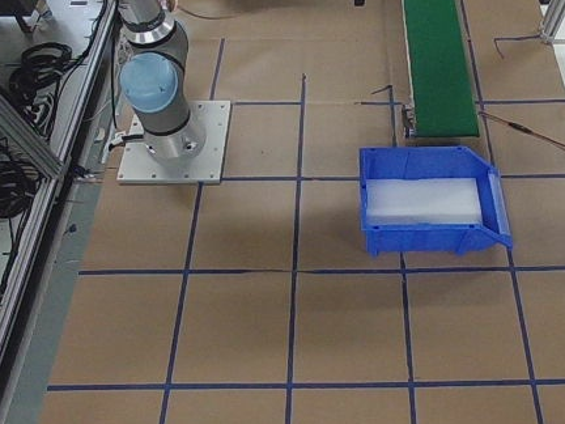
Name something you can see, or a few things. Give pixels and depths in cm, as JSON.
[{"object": "green conveyor belt", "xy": [442, 100], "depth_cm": 121.1}, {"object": "white foam pad right bin", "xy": [387, 200], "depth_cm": 111.3}, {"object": "red black conveyor wire", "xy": [515, 126], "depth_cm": 125.6}]
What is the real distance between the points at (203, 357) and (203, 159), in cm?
48.0
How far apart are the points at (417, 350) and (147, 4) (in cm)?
90.6
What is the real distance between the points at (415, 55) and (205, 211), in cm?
68.3
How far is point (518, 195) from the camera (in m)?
1.151
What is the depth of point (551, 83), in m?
1.329
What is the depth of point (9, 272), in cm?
176.4
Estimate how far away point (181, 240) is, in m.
1.104
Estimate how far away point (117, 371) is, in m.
0.960
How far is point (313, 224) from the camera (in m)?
1.120
